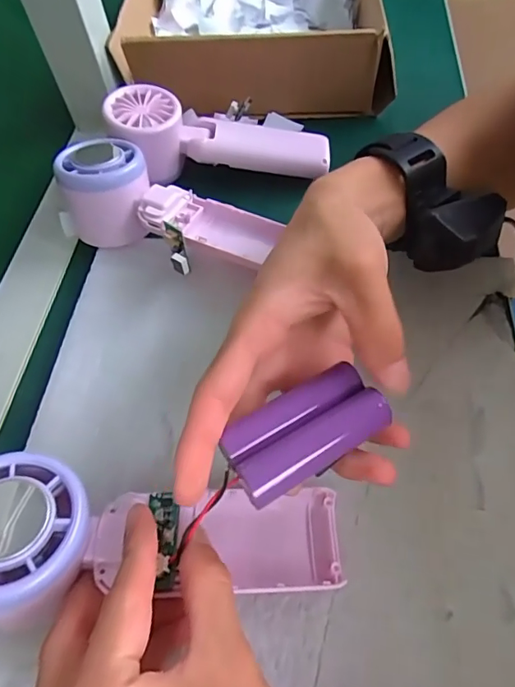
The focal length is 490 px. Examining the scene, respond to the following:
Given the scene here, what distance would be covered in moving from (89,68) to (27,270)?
0.163m

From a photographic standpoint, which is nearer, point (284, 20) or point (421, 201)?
point (421, 201)

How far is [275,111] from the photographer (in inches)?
15.64

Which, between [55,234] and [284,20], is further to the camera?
[284,20]

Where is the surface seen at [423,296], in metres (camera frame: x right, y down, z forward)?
(0.106, -0.031, 0.304)

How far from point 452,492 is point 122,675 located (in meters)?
0.166

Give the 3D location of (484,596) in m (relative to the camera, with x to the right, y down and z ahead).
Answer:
(0.103, 0.113, 0.229)

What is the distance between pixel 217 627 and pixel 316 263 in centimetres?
14.1

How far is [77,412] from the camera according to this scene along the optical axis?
0.280 meters

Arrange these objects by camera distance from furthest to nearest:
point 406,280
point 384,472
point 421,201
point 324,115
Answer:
1. point 324,115
2. point 406,280
3. point 421,201
4. point 384,472

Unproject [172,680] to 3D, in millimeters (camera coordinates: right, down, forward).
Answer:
(-26, 105, 169)

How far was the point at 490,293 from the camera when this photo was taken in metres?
0.307

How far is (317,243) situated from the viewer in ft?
0.686

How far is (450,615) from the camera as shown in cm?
22.8

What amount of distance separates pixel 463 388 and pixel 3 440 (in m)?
0.256

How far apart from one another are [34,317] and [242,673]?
0.238 m

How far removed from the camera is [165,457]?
0.266 metres

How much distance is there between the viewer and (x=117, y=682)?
161mm

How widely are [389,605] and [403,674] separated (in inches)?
0.98

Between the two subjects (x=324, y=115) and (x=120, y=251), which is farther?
(x=324, y=115)

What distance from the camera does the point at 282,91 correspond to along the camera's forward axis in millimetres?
383

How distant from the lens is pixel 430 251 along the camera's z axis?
24.8 centimetres

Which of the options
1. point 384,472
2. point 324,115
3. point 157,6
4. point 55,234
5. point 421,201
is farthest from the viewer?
point 157,6
